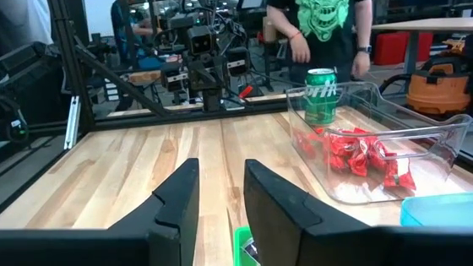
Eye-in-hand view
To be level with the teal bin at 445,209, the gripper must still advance 12 centimetres.
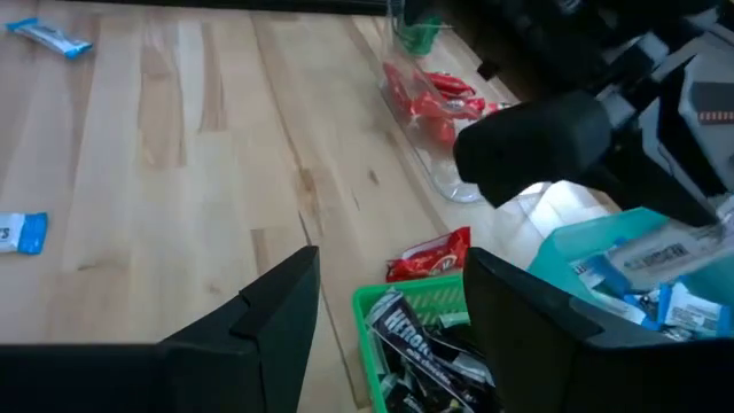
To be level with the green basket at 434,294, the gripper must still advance 12 centimetres.
